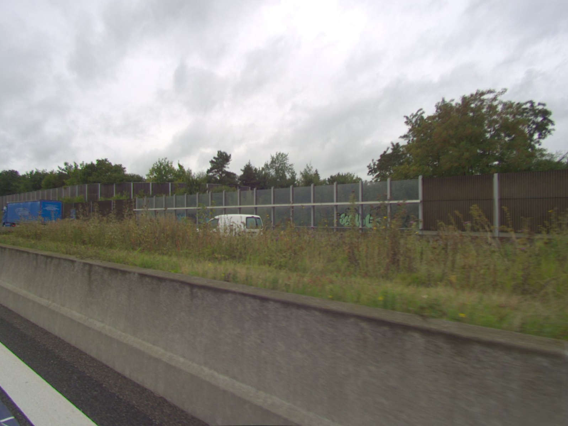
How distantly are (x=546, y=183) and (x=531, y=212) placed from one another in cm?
155

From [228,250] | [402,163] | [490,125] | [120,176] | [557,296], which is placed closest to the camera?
[557,296]

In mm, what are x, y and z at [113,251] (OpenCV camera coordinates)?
(-3515, 765, 7035)

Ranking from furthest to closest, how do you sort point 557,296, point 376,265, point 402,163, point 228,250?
point 402,163 → point 228,250 → point 376,265 → point 557,296

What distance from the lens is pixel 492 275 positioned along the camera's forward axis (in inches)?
131

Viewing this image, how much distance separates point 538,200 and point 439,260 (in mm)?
19333

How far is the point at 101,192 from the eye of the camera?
74.1 meters

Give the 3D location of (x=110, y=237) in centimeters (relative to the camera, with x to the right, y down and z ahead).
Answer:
(-422, 57, 831)

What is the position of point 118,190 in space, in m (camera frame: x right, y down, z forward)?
(-35.43, -4.71, 73.23)

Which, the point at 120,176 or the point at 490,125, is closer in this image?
the point at 490,125

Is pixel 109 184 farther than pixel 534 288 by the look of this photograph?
Yes

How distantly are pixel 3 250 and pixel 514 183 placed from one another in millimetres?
22362

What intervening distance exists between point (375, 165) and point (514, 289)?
41363mm

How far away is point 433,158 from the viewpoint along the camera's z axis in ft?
103

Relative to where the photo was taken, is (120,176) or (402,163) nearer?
(402,163)

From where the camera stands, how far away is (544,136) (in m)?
38.9

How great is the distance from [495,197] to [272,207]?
616 inches

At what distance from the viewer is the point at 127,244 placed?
7258 millimetres

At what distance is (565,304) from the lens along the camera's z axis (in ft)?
8.88

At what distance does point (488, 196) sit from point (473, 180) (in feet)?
3.73

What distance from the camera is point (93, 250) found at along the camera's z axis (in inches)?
270

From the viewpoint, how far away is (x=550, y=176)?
1908 cm

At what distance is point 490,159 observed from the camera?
86.7 feet
